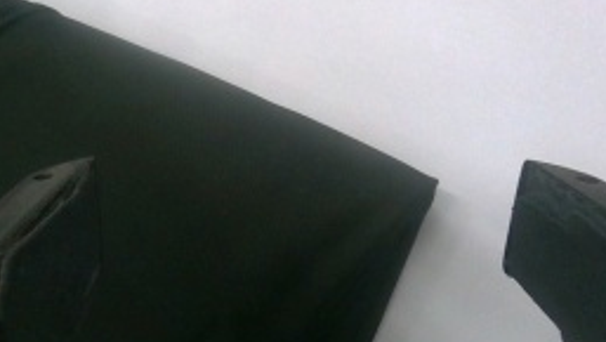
The surface at (232, 119) lies at roughly 7 inches from the camera.
The surface at (232, 248) sits 6 inches from the camera.
As the crow flies, the surface at (307, 340) to the surface at (595, 104) is 5 inches.
The image puts the surface at (392, 114) at a depth of 8 inches.
